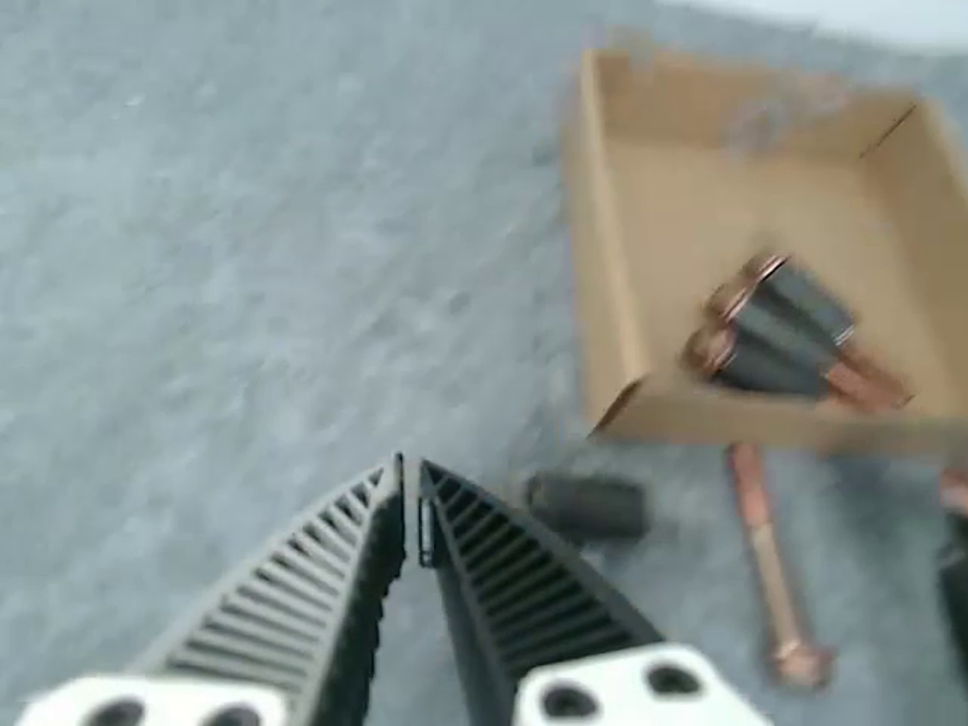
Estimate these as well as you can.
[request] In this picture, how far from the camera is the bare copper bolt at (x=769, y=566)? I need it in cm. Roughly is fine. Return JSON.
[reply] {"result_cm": 19}
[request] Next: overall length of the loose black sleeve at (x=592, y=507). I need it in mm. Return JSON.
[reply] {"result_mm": 30}
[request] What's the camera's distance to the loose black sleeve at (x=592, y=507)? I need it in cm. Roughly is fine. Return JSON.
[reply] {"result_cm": 17}
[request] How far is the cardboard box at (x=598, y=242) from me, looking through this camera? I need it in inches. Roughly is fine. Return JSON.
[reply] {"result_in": 8}
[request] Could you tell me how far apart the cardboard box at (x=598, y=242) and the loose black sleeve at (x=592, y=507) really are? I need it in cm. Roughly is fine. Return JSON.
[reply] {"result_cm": 8}
